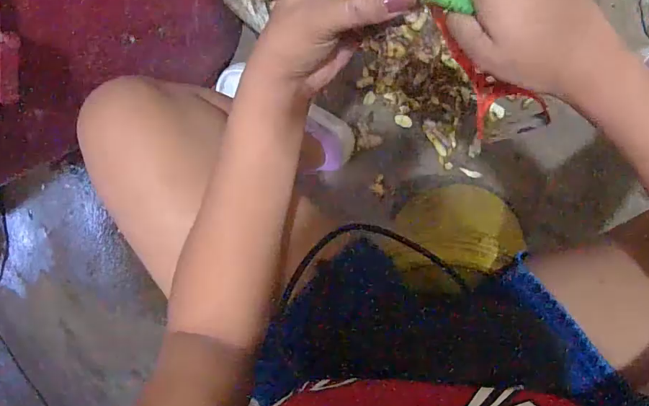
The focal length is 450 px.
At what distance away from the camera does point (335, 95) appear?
28.92 inches

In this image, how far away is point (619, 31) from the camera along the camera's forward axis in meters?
0.548

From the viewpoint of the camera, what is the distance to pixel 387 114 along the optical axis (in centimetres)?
72.4

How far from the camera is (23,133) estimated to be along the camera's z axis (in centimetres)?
101.3

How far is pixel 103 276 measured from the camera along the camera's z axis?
3.435ft

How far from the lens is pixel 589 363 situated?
29.3 centimetres

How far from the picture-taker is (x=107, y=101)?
334 mm
